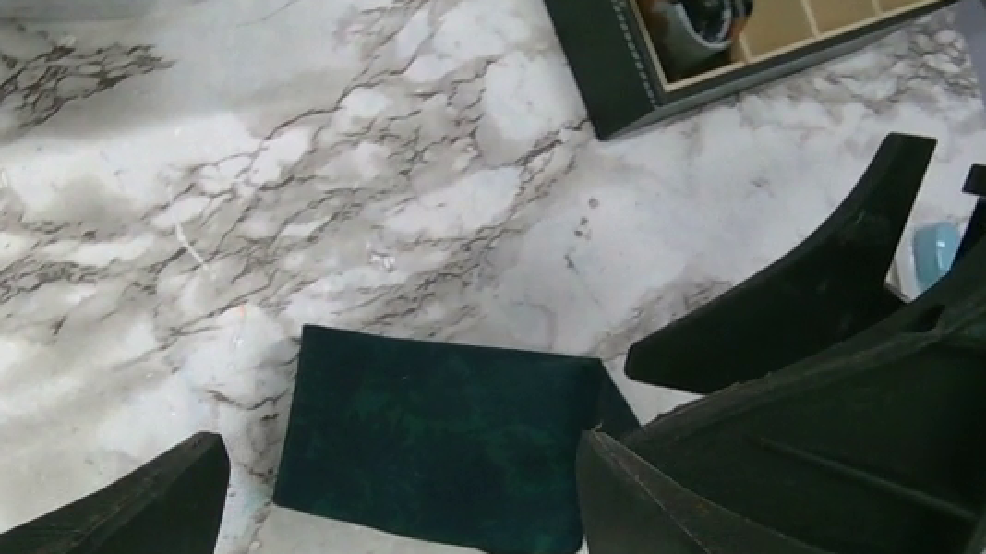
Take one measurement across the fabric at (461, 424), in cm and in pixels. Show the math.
Actual span ≈ 6.9 cm
Endpoints: (440, 542), (475, 348)
Span in pixels = √((475 - 440)² + (542 - 348)²) = 197 px
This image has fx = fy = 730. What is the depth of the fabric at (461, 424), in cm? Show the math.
Distance from the camera = focal length · actual span / span in pixels = 730 · 6.9 / 197 = 25.6 cm
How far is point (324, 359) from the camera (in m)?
0.272
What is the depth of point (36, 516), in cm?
25.7
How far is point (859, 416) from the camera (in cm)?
16.9
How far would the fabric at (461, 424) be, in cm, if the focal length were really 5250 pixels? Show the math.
Distance from the camera = focal length · actual span / span in pixels = 5250 · 6.9 / 197 = 183.9 cm
